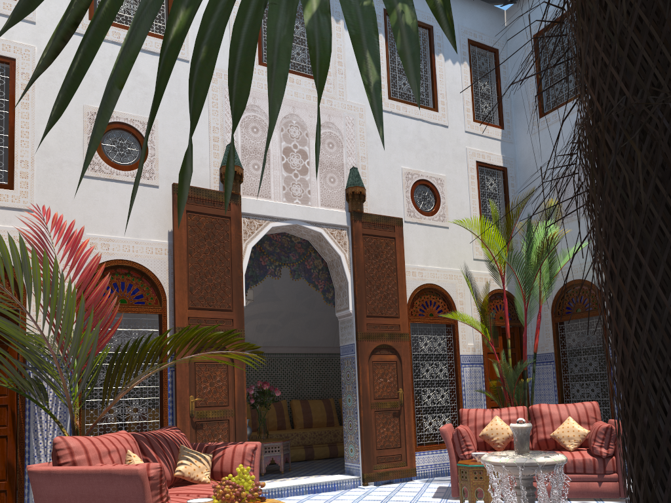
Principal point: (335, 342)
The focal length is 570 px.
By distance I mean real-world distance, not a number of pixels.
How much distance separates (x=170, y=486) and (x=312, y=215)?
2.78 meters

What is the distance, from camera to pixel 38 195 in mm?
4096

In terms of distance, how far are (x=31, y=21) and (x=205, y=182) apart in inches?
64.2

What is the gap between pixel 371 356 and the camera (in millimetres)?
5269

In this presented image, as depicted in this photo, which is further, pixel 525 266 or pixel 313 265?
pixel 313 265

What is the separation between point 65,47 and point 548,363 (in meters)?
5.28

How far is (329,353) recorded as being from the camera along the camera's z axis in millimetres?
7760

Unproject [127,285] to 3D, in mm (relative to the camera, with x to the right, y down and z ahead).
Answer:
(-1576, -431, 4348)

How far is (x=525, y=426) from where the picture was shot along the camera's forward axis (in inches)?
110

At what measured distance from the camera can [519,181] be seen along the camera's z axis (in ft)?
21.5

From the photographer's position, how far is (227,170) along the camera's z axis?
4.85 feet

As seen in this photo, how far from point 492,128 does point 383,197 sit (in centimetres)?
184

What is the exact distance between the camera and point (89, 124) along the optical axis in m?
4.31

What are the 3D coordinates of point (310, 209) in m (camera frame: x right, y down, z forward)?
(-0.22, -1.19, 5.16)

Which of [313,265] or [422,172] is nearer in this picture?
[313,265]

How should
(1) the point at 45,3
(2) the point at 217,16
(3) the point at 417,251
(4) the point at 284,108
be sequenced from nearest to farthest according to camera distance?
(2) the point at 217,16 → (1) the point at 45,3 → (4) the point at 284,108 → (3) the point at 417,251

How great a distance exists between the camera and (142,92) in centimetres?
454

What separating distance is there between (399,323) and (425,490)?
1.55m

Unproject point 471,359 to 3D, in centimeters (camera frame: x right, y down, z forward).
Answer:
(140, 18, 593)

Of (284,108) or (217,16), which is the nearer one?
(217,16)

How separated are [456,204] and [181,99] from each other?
2925mm

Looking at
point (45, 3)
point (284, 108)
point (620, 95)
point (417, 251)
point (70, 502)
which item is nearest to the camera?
point (620, 95)

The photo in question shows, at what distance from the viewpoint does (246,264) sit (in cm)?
481
